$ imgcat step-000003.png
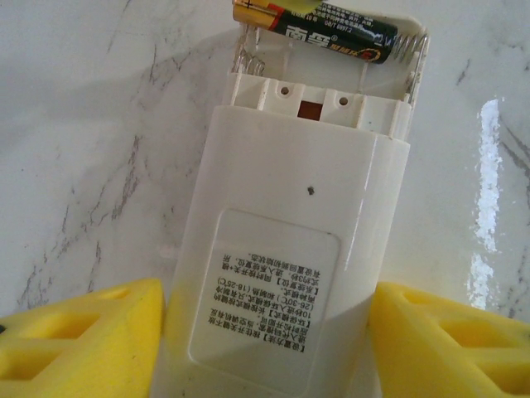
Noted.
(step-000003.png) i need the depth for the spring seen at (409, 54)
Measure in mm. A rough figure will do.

around 89 mm

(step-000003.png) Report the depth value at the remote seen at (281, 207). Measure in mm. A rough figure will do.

around 81 mm

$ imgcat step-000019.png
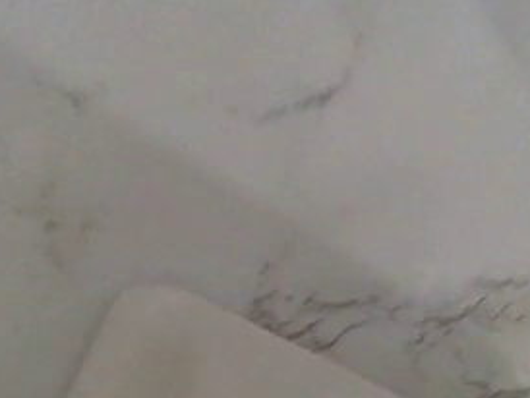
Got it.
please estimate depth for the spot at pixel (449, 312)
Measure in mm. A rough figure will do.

around 150 mm

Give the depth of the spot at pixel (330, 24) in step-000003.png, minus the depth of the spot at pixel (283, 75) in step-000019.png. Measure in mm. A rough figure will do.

-46 mm

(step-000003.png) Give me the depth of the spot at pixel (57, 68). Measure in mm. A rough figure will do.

around 119 mm

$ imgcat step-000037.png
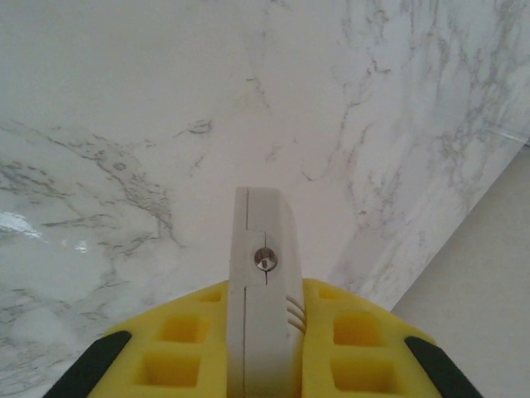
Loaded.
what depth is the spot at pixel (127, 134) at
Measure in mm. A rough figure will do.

around 146 mm

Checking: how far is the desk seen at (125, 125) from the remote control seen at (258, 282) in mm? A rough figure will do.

around 108 mm

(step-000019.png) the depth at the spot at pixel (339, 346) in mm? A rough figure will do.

around 137 mm

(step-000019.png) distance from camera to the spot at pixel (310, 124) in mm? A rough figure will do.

around 133 mm

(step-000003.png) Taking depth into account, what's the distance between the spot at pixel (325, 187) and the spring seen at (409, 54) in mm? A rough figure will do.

around 46 mm

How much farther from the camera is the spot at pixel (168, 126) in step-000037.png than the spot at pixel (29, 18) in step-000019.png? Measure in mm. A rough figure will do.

46 mm

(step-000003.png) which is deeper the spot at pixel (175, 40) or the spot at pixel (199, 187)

the spot at pixel (175, 40)

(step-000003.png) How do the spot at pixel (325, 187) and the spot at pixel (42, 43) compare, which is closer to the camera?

the spot at pixel (325, 187)

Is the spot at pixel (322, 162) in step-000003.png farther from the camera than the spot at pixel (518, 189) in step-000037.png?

no

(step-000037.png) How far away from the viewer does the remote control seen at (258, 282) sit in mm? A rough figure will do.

around 69 mm

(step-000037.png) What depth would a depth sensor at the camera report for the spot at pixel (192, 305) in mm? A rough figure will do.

around 75 mm

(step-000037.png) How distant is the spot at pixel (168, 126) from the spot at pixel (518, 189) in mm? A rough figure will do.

around 803 mm

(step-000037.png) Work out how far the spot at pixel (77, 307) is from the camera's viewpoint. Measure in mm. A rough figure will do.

around 177 mm

